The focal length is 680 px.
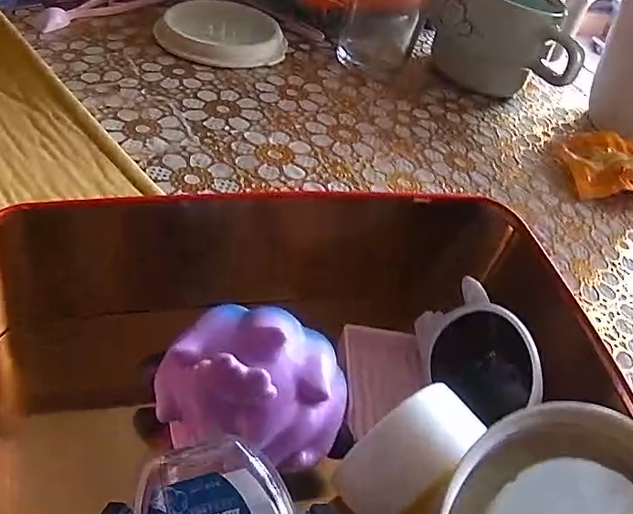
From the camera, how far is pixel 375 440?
6.96 inches

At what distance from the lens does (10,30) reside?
0.357 meters

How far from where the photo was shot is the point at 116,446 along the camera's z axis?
20.4 centimetres

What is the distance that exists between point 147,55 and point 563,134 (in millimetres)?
282

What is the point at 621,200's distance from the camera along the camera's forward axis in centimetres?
41.0

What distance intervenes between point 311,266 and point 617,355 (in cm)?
16.6

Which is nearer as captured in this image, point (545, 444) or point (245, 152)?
point (545, 444)

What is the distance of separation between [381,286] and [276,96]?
0.584 ft

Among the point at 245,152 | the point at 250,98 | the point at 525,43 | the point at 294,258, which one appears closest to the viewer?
the point at 294,258

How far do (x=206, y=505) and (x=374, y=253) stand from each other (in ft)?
0.418

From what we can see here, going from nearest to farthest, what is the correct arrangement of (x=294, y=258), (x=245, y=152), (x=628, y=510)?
(x=628, y=510), (x=294, y=258), (x=245, y=152)

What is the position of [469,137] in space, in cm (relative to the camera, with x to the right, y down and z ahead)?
(9.5, -7.5, 41.2)

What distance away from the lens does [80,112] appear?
326 millimetres

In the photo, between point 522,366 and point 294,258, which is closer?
point 522,366

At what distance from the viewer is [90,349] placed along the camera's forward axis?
22.1cm

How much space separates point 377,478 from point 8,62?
1.010 feet

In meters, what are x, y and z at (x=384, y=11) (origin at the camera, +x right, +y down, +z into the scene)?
(0.048, -0.163, 0.434)

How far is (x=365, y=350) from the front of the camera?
0.242 metres

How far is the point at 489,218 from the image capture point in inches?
9.70

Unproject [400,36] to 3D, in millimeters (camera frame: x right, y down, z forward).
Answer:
(59, -150, 447)

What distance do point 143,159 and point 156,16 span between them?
0.168m

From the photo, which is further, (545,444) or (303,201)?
(303,201)

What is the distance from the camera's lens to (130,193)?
29.6 centimetres
